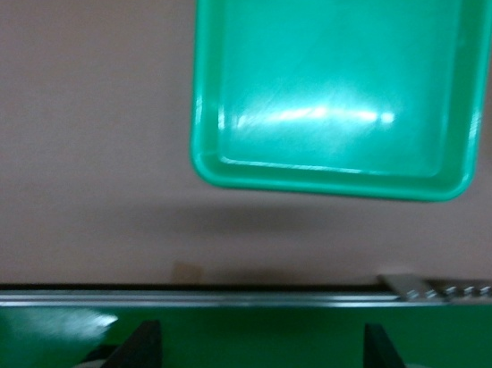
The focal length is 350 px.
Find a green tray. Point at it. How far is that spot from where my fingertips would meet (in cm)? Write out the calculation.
Where the fingertips would meet: pixel (265, 331), depth: about 16.4 cm
Green tray: pixel (335, 92), depth: about 32.0 cm
Ahead = object depth - fingertip depth = 32.0 - 16.4 = 15.6 cm
Right of the fingertips: about 5.4 cm
Down from the fingertips: about -16.5 cm
Total distance = sqrt(ahead^2 + right^2 + down^2) = sqrt(15.6^2 + 5.4^2 + (-16.5)^2) = 23.3 cm
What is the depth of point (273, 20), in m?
0.31
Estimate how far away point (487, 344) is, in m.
0.28
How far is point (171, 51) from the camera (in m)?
0.32
